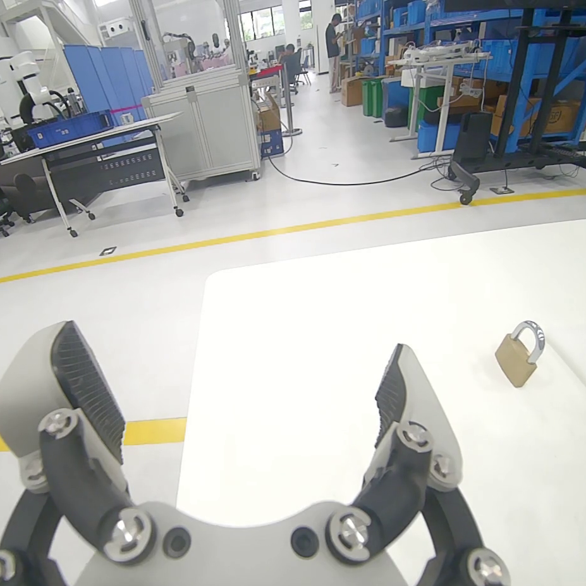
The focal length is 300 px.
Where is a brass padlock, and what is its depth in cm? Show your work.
Pixel: (517, 362)
Edges: (504, 338), (535, 362)
Span in the image = √((535 - 504)² + (362 - 338)²) = 39 px
True span ≈ 3.8 cm
Distance = focal length × true span / span in the image = 300 × 3.8 / 39 = 29.2 cm
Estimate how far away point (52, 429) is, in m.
0.077
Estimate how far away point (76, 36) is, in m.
3.662
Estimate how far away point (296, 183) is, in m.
2.779
